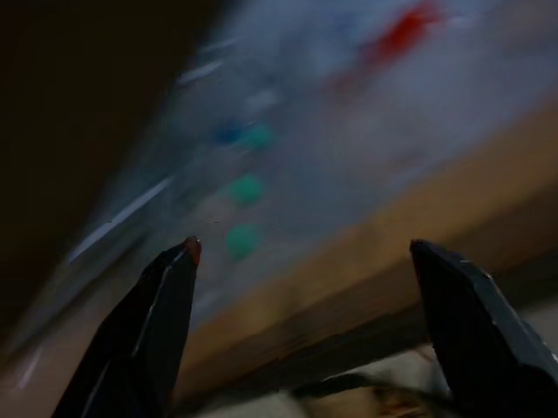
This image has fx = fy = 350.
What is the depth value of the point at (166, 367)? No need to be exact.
That's 3 inches.
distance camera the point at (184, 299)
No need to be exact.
The depth is 4 inches.
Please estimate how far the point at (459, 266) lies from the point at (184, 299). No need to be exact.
Around 3 inches, point to point.
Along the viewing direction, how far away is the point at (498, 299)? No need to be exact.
3 inches from the camera.
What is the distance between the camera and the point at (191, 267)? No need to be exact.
Its depth is about 4 inches.
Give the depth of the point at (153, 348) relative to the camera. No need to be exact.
The point at (153, 348) sits about 3 inches away.
